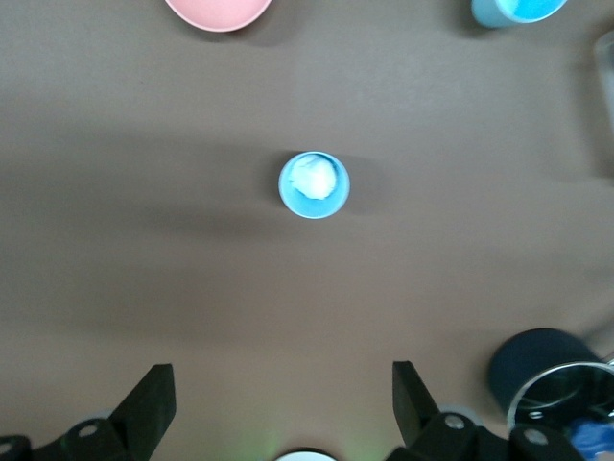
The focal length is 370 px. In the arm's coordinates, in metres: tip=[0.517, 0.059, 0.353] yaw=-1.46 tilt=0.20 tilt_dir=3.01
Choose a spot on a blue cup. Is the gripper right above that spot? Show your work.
Blue cup: at (312, 208)
Spot straight below the gripper: (310, 200)
Offset right in the image ≈ 0.003 m
Offset up in the image ≈ -0.007 m
Image right, in the arm's axes = (cos(yaw), sin(yaw)) = (cos(-1.46), sin(-1.46)) = (0.111, -0.994)
Image up, in the arm's axes = (-sin(yaw), cos(yaw)) = (0.994, 0.111)
Move = offset right * image right + offset up * image up = 0.003 * (0.111, -0.994) + (-0.007) * (0.994, 0.111) = (-0.007, -0.004) m
Target = tip + move = (0.517, 0.059) + (-0.007, -0.004) = (0.510, 0.055) m
Length of the move = sqrt((-0.007)^2 + (-0.004)^2) = 0.008 m
Lined up (within 0.02 m)? 0.008 < 0.02, so yes
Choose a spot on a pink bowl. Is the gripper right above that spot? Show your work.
Pink bowl: at (207, 14)
Spot straight below the gripper: (310, 200)
Offset right in the image ≈ -0.114 m
Offset up in the image ≈ 0.212 m
Image right, in the arm's axes = (cos(yaw), sin(yaw)) = (cos(-1.46), sin(-1.46)) = (0.111, -0.994)
Image up, in the arm's axes = (-sin(yaw), cos(yaw)) = (0.994, 0.111)
Move = offset right * image right + offset up * image up = -0.114 * (0.111, -0.994) + 0.212 * (0.994, 0.111) = (0.198, 0.137) m
Target = tip + move = (0.517, 0.059) + (0.198, 0.137) = (0.715, 0.196) m
Length of the move = sqrt(0.198^2 + 0.137^2) = 0.241 m
Lined up (within 0.02 m)? 0.241 >= 0.02, so no
